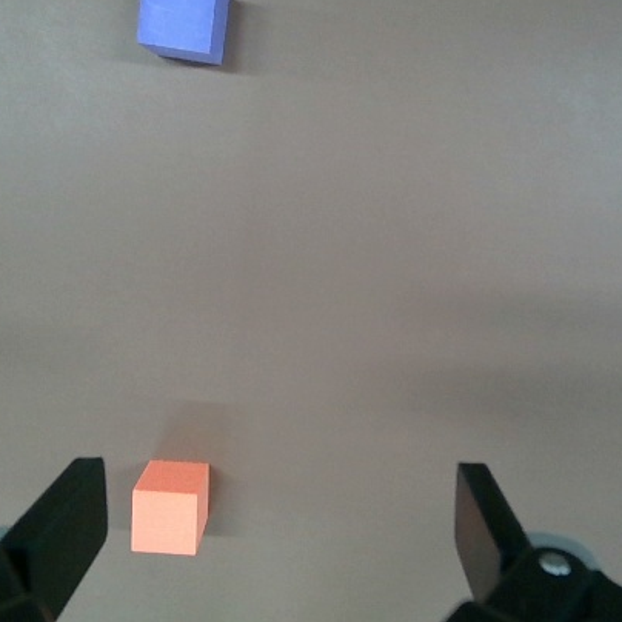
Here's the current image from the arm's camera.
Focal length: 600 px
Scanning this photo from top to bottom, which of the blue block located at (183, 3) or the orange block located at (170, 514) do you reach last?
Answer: the orange block
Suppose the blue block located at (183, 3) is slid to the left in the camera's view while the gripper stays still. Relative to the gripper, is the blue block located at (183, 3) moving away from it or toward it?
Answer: away from it
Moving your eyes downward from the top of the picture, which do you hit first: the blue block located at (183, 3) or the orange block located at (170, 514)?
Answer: the blue block
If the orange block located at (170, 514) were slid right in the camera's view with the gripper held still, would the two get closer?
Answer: yes
